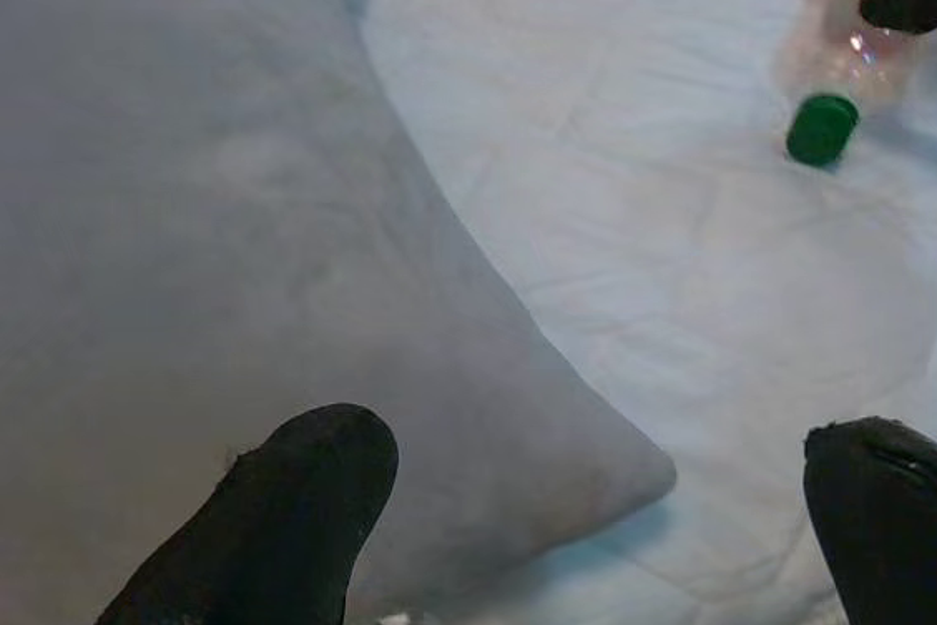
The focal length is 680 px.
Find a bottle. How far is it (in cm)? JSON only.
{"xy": [846, 68], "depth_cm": 37.3}
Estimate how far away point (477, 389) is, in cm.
21.5
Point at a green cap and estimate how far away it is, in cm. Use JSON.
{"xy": [826, 118], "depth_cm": 33.2}
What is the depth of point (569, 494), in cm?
22.1
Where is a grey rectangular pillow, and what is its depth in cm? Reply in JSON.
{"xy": [236, 251], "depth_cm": 21.3}
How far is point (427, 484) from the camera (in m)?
0.204
